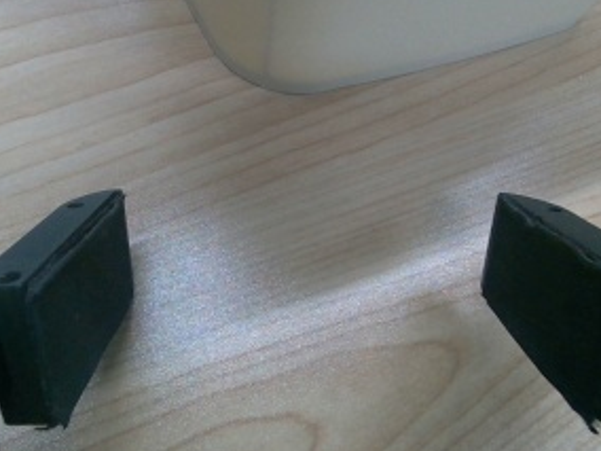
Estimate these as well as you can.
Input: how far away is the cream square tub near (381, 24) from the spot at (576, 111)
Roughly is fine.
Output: 7 cm
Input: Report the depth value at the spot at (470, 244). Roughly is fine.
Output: 12 cm
